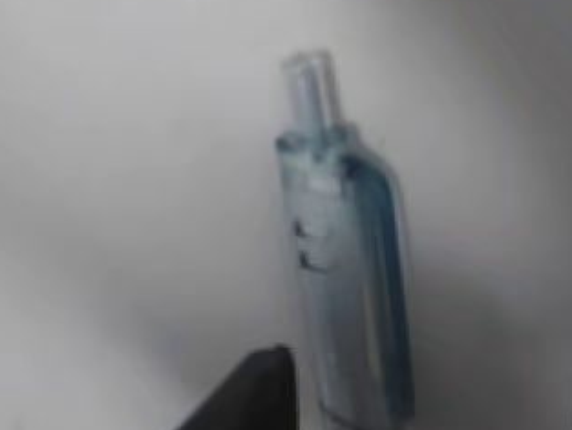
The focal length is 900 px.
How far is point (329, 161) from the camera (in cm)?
13.6
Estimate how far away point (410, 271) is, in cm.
14.6
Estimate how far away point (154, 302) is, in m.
0.147
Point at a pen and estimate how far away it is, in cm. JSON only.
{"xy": [338, 189], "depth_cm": 13.7}
